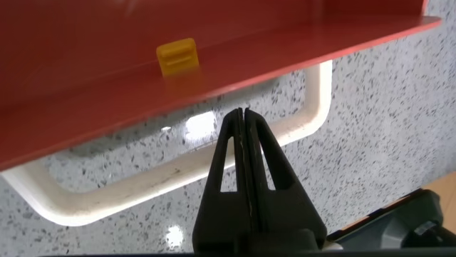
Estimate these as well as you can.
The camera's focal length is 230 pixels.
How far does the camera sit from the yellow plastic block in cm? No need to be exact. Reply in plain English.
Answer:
The range from the camera to the yellow plastic block is 10 cm.
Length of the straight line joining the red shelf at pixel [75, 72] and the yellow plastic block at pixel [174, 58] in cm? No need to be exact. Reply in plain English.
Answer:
The vector from the red shelf at pixel [75, 72] to the yellow plastic block at pixel [174, 58] has a length of 5 cm.
